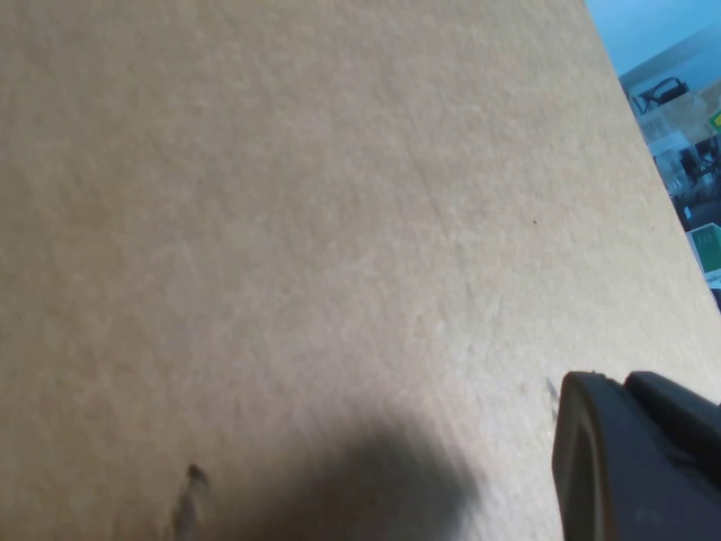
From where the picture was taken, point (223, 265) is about 10 centimetres away.
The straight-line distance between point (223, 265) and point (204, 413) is 2 centimetres.
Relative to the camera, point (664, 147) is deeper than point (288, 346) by 129 centimetres.
